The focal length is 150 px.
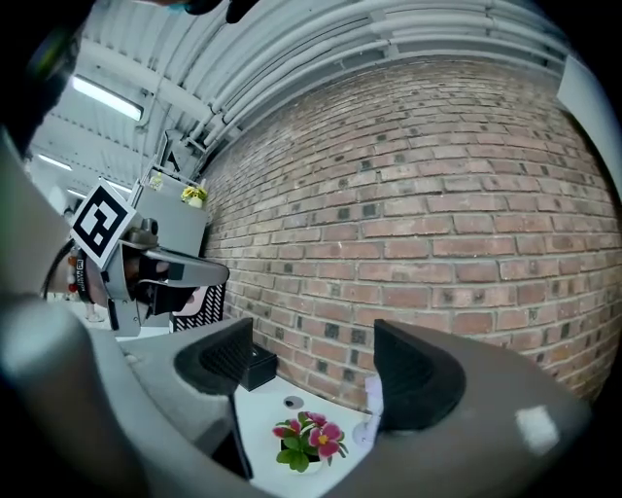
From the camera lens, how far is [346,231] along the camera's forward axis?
42.9cm

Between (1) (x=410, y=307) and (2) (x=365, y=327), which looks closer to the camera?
(1) (x=410, y=307)

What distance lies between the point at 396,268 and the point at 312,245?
26.1 cm

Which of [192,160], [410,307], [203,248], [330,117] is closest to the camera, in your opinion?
[410,307]

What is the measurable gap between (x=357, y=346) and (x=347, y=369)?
0.247 ft

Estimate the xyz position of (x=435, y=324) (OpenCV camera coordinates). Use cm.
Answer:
(28.8, 17.5, 25.4)

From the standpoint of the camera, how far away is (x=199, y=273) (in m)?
0.146

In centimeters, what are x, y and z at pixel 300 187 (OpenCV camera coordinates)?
(-4.1, -25.2, 57.6)

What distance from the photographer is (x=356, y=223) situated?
1.374 ft

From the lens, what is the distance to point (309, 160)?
59.0 cm

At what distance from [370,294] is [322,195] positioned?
36.4cm

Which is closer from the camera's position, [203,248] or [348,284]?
[348,284]

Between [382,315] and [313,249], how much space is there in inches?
11.01

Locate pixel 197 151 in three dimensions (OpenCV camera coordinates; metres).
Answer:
(-1.526, -1.315, 1.472)

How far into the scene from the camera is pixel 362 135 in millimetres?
474

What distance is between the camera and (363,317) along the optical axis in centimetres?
34.8

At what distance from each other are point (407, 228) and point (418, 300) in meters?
0.181

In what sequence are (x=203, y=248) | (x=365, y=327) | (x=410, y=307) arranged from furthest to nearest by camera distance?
1. (x=203, y=248)
2. (x=365, y=327)
3. (x=410, y=307)

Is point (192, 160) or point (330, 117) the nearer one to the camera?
point (330, 117)

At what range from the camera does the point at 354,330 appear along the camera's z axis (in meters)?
0.352

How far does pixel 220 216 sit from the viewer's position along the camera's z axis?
3.158 feet

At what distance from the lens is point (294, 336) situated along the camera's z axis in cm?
43.9

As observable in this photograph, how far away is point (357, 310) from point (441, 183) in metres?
0.422
